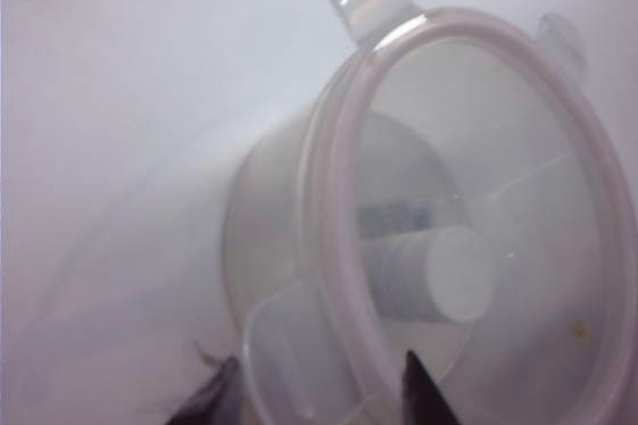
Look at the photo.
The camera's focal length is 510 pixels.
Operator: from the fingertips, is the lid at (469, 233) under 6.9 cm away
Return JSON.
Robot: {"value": false}
